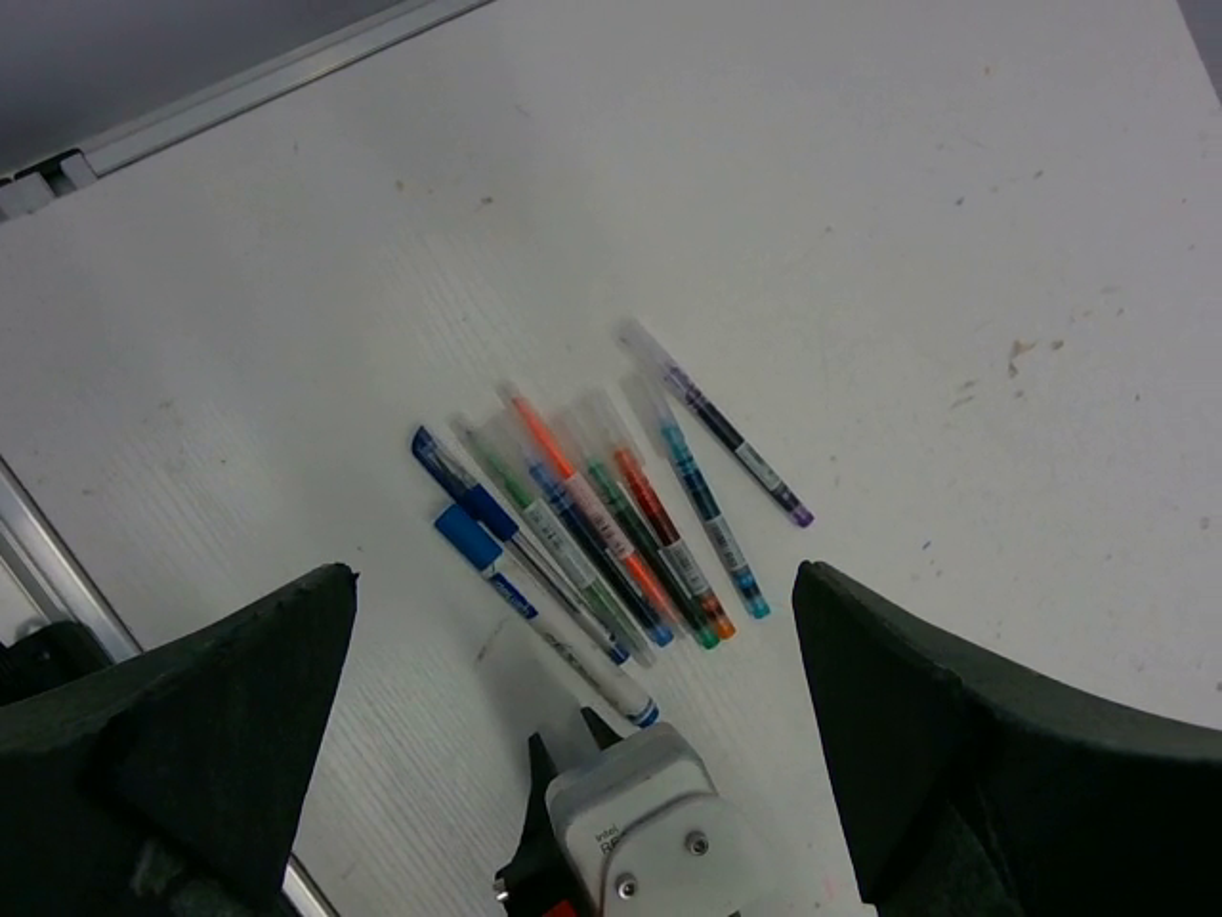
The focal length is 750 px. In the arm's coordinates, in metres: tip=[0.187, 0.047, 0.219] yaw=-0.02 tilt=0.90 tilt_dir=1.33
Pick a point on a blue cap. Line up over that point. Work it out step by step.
Blue cap: pixel (461, 530)
Spot straight below the gripper: (485, 528)
Error right in the image: about -0.011 m
Error up in the image: about -0.001 m
Image right, in the arm's axes = (cos(yaw), sin(yaw)) = (cos(-0.02), sin(-0.02)) = (1.000, -0.020)
Image up, in the arm's axes = (-sin(yaw), cos(yaw)) = (0.020, 1.000)
Move = error right * image right + error up * image up = -0.011 * (1.000, -0.020) + (-0.001) * (0.020, 1.000) = (-0.011, -0.001) m
Target = tip + move = (0.187, 0.047) + (-0.011, -0.001) = (0.176, 0.046) m
Distance to move = sqrt((-0.011)^2 + (-0.001)^2) = 0.011 m
Already lined up (within 0.02 m)? 0.011 < 0.02, so yes
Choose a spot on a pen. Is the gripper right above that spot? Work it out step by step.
Pen: pixel (430, 453)
Spot straight below the gripper: (485, 528)
Error right in the image: about -0.025 m
Error up in the image: about 0.035 m
Image right, in the arm's axes = (cos(yaw), sin(yaw)) = (cos(-0.02), sin(-0.02)) = (1.000, -0.020)
Image up, in the arm's axes = (-sin(yaw), cos(yaw)) = (0.020, 1.000)
Move = error right * image right + error up * image up = -0.025 * (1.000, -0.020) + 0.035 * (0.020, 1.000) = (-0.024, 0.036) m
Target = tip + move = (0.187, 0.047) + (-0.024, 0.036) = (0.163, 0.083) m
Distance to move = sqrt((-0.024)^2 + 0.036^2) = 0.043 m
Lined up (within 0.02 m)? 0.043 >= 0.02, so no
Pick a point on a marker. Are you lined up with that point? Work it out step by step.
Marker: pixel (642, 344)
Spot straight below the gripper: (485, 528)
Error right in the image: about 0.078 m
Error up in the image: about 0.091 m
Image right, in the arm's axes = (cos(yaw), sin(yaw)) = (cos(-0.02), sin(-0.02)) = (1.000, -0.020)
Image up, in the arm's axes = (-sin(yaw), cos(yaw)) = (0.020, 1.000)
Move = error right * image right + error up * image up = 0.078 * (1.000, -0.020) + 0.091 * (0.020, 1.000) = (0.080, 0.089) m
Target = tip + move = (0.187, 0.047) + (0.080, 0.089) = (0.267, 0.136) m
Distance to move = sqrt(0.080^2 + 0.089^2) = 0.120 m
Lined up (within 0.02 m)? 0.120 >= 0.02, so no
